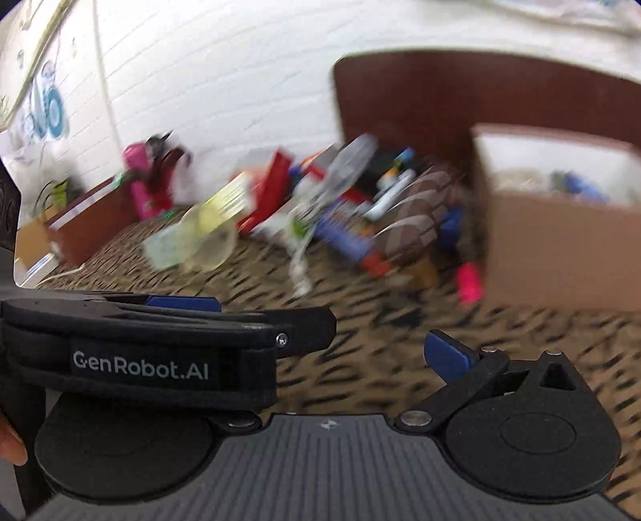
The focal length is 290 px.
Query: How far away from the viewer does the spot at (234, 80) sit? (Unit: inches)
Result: ~19.1 inches
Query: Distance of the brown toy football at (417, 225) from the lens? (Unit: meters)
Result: ~0.264 meters
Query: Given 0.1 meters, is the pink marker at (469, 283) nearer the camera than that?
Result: no
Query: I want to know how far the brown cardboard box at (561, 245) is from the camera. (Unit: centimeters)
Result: ~18.7 centimeters
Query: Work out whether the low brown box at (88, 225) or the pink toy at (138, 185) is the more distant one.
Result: the pink toy
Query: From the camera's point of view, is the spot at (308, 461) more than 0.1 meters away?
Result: no
